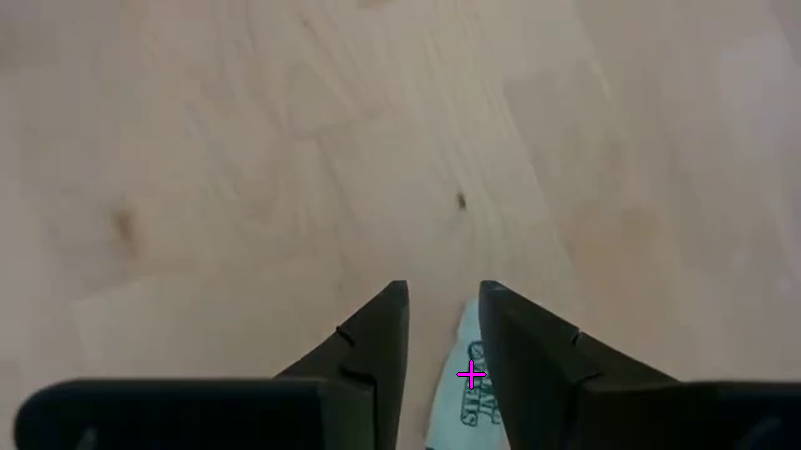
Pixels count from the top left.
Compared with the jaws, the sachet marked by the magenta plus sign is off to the right.
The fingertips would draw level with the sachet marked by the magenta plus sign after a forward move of 3.1 cm.
